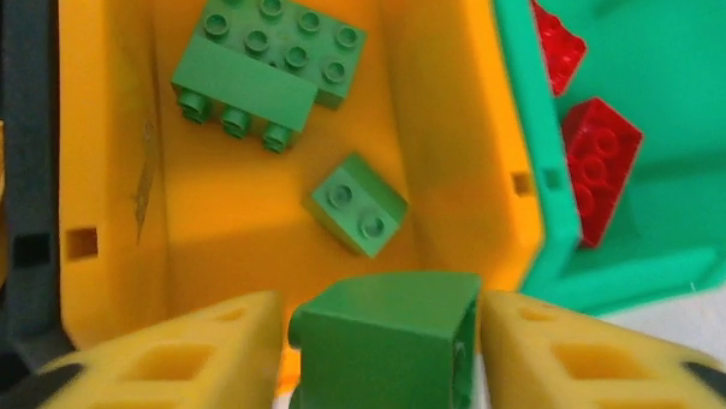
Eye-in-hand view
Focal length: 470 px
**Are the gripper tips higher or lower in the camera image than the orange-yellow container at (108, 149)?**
Lower.

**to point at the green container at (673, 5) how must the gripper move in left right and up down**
0.134 m to the right and 0.034 m up.

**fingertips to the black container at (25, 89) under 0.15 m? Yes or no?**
Yes.

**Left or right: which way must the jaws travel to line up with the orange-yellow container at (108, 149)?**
Left.

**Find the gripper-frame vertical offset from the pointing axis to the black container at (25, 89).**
0.035 m up.

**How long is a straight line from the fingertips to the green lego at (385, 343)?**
0.017 m.

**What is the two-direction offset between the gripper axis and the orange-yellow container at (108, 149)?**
0.064 m to the left and 0.021 m up.

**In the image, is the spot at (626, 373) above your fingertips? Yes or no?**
No.

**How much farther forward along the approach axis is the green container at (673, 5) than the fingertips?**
0.148 m.

